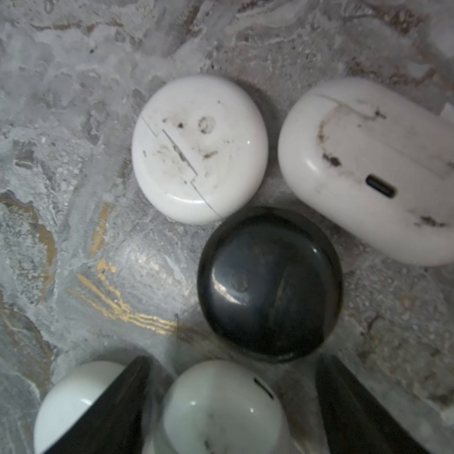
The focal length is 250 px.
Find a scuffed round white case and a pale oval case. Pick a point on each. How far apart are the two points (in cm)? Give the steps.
Scuffed round white case: at (199, 150), depth ≈ 8.4 cm
Pale oval case: at (392, 168), depth ≈ 7.0 cm
Offset across the image ≈ 5.6 cm
Depth offset = 8.4 - 7.0 = 1.4 cm
Straight-line distance = √(offset across the image² + depth offset²) = √(5.6² + 1.4²) = 5.8 cm
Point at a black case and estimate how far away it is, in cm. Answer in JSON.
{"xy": [270, 282], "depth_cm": 8.0}
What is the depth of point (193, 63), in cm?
10.6
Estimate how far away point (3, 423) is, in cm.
12.5
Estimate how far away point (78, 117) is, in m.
0.117
